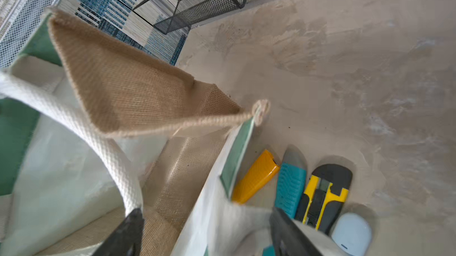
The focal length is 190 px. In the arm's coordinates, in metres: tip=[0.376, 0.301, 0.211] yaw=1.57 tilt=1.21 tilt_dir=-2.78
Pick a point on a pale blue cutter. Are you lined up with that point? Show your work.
Pale blue cutter: pixel (351, 234)
Where the gripper would land if lowered straight down: (328, 240)
Error right in the picture ≈ 0.028 m
Error up in the picture ≈ 0.003 m
Picture right, in the arm's axes = (cos(yaw), sin(yaw)) = (cos(1.57), sin(1.57)) = (0.001, 1.000)
Picture up, in the arm's axes = (-sin(yaw), cos(yaw)) = (-1.000, 0.001)
Move = error right × picture right + error up × picture up = 0.028 × (0.001, 1.000) + 0.003 × (-1.000, 0.001) = (-0.003, 0.028) m
Goal = tip + move = (0.376, 0.301) + (-0.003, 0.028) = (0.373, 0.329) m
Length of the move = √((-0.003)² + 0.028²) = 0.028 m
Lined up (within 0.02 m)? 0.028 ≥ 0.02, so no
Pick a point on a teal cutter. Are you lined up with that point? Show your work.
Teal cutter: pixel (290, 188)
Where the gripper would land if lowered straight down: (328, 240)
Error right in the picture ≈ -0.023 m
Error up in the picture ≈ 0.054 m
Picture right, in the arm's axes = (cos(yaw), sin(yaw)) = (cos(1.57), sin(1.57)) = (0.001, 1.000)
Picture up, in the arm's axes = (-sin(yaw), cos(yaw)) = (-1.000, 0.001)
Move = error right × picture right + error up × picture up = -0.023 × (0.001, 1.000) + 0.054 × (-1.000, 0.001) = (-0.054, -0.023) m
Goal = tip + move = (0.376, 0.301) + (-0.054, -0.023) = (0.322, 0.278) m
Length of the move = √((-0.054)² + (-0.023)²) = 0.059 m
Lined up (within 0.02 m)? 0.059 ≥ 0.02, so no
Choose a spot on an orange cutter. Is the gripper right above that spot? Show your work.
Orange cutter: pixel (255, 177)
Where the gripper would land if lowered straight down: (328, 240)
Error right in the picture ≈ -0.074 m
Error up in the picture ≈ 0.078 m
Picture right, in the arm's axes = (cos(yaw), sin(yaw)) = (cos(1.57), sin(1.57)) = (0.001, 1.000)
Picture up, in the arm's axes = (-sin(yaw), cos(yaw)) = (-1.000, 0.001)
Move = error right × picture right + error up × picture up = -0.074 × (0.001, 1.000) + 0.078 × (-1.000, 0.001) = (-0.078, -0.074) m
Goal = tip + move = (0.376, 0.301) + (-0.078, -0.074) = (0.298, 0.227) m
Length of the move = √((-0.078)² + (-0.074)²) = 0.108 m
Lined up (within 0.02 m)? 0.108 ≥ 0.02, so no
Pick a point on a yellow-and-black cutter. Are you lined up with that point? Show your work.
Yellow-and-black cutter: pixel (326, 193)
Where the gripper would land if lowered straight down: (328, 240)
Error right in the picture ≈ 0.017 m
Error up in the picture ≈ 0.041 m
Picture right, in the arm's axes = (cos(yaw), sin(yaw)) = (cos(1.57), sin(1.57)) = (0.001, 1.000)
Picture up, in the arm's axes = (-sin(yaw), cos(yaw)) = (-1.000, 0.001)
Move = error right × picture right + error up × picture up = 0.017 × (0.001, 1.000) + 0.041 × (-1.000, 0.001) = (-0.041, 0.017) m
Goal = tip + move = (0.376, 0.301) + (-0.041, 0.017) = (0.335, 0.318) m
Length of the move = √((-0.041)² + 0.017²) = 0.044 m
Lined up (within 0.02 m)? 0.044 ≥ 0.02, so no
